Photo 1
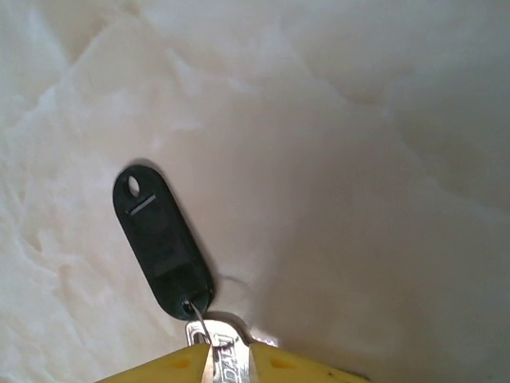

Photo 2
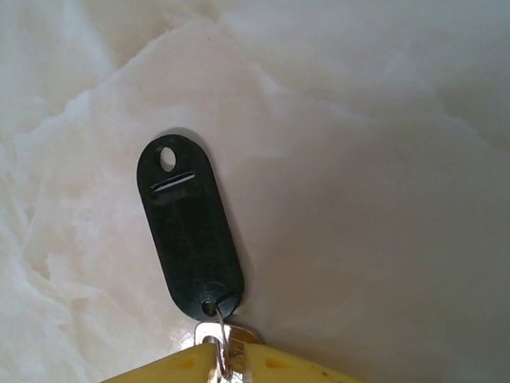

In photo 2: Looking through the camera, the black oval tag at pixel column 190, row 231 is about 9.5 centimeters away.
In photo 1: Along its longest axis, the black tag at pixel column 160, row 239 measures 4.5 centimeters.
